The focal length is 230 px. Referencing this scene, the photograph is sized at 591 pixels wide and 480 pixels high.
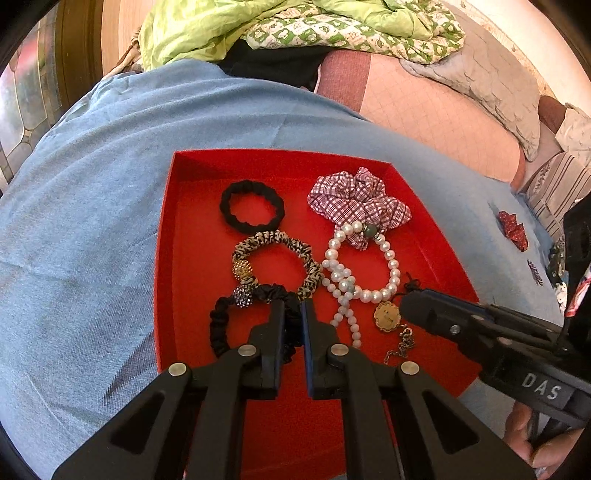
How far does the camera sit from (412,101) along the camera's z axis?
411mm

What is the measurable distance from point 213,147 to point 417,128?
0.495 m

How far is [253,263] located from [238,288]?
0.085ft

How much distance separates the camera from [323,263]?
0.162 m

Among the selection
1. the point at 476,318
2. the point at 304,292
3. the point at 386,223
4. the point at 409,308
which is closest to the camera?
the point at 476,318

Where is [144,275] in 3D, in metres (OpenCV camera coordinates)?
(-0.104, 0.020, 0.133)

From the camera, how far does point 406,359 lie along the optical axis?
0.457 feet

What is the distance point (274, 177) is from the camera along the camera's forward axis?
214mm

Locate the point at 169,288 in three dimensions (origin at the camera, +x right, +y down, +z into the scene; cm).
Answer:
(-7.7, 2.6, 12.5)

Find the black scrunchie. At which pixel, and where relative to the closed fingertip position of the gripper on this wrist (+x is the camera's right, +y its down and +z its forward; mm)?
(222,325), offset (-42, 12, -8)

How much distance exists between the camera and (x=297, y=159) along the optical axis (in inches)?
8.11

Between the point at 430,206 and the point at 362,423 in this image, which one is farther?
the point at 430,206

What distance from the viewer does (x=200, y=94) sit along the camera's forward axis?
282 millimetres

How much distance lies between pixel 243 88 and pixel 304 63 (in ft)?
0.726

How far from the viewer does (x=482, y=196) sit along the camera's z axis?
0.373m

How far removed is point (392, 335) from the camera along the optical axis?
0.490 ft

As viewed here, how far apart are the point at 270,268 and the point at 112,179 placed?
186 millimetres

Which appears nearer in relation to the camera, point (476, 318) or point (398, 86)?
point (476, 318)
